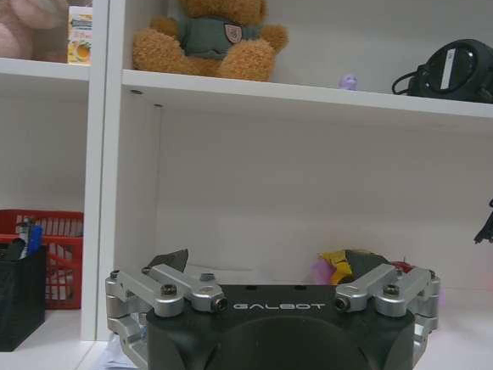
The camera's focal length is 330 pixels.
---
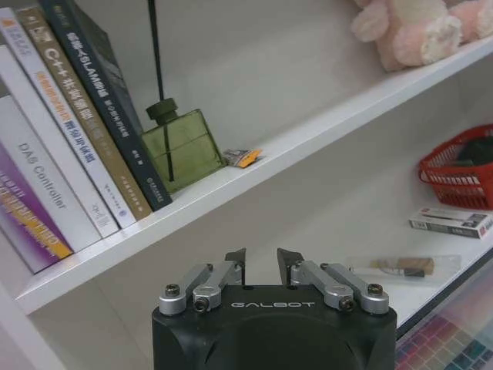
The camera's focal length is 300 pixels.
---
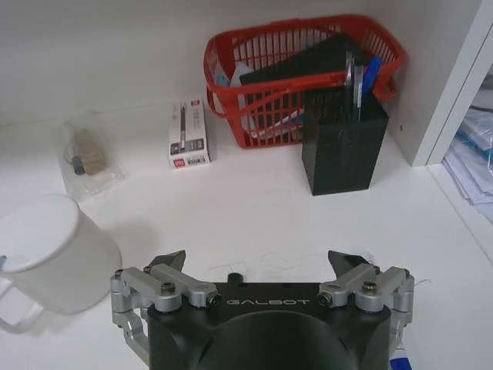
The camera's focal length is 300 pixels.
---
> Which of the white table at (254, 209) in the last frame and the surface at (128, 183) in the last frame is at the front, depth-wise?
The white table at (254, 209) in the last frame is in front.
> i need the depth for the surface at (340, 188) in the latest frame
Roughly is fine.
I'd say 372 millimetres.
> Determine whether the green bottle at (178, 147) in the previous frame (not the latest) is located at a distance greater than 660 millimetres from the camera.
no
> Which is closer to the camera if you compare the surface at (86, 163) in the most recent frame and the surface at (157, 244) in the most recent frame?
Looks like the surface at (157, 244) in the most recent frame.
